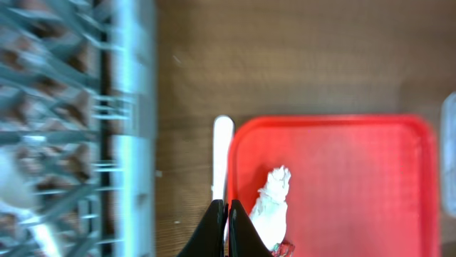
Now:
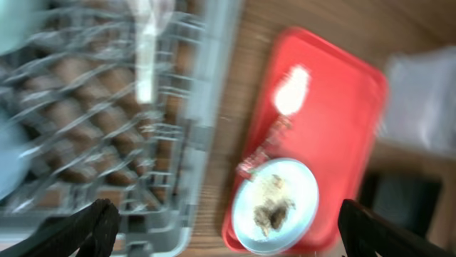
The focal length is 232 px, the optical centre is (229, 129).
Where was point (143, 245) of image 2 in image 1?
out of view
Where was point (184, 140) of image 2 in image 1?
out of view
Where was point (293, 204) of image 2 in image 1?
out of view
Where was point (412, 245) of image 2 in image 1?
on the gripper
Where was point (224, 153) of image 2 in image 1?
out of view
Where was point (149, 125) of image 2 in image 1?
out of view
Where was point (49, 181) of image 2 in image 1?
out of view
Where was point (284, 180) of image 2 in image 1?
out of view
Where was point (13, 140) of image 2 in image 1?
out of view
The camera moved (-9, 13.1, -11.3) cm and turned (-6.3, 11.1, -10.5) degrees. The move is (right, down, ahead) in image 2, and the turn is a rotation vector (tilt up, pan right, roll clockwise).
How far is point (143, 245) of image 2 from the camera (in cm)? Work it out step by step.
In image 1: out of view, so can't triangulate
Estimated depth ≈ 29.1 cm
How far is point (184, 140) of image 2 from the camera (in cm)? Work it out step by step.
In image 1: out of view, so can't triangulate
Estimated depth ≈ 33.2 cm
